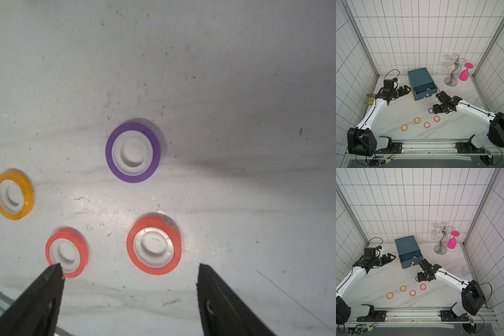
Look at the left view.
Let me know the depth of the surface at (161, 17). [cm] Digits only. 16.5
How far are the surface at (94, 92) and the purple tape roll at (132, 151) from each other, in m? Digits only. 0.067
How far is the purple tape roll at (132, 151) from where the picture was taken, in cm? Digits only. 18.1
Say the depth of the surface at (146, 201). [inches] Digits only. 7.4
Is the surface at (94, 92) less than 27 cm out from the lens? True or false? true
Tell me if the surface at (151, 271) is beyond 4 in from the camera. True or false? true
